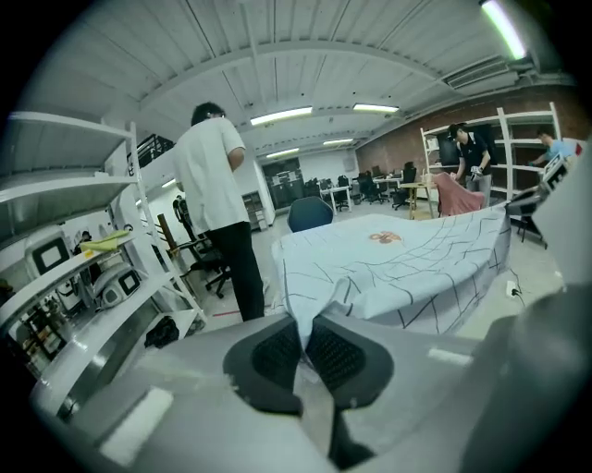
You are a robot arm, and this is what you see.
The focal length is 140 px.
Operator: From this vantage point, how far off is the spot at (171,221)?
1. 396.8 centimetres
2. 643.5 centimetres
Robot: 1.
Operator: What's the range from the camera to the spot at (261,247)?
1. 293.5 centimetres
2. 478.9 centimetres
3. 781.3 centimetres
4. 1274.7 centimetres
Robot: 1.
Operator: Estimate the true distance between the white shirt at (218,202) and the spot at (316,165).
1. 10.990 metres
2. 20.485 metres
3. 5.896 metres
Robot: 3.
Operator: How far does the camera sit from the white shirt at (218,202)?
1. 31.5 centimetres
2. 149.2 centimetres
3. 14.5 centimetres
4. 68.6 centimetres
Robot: 4.
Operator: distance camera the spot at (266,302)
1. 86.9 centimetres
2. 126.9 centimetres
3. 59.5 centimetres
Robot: 2.
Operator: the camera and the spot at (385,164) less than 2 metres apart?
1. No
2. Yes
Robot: 1.
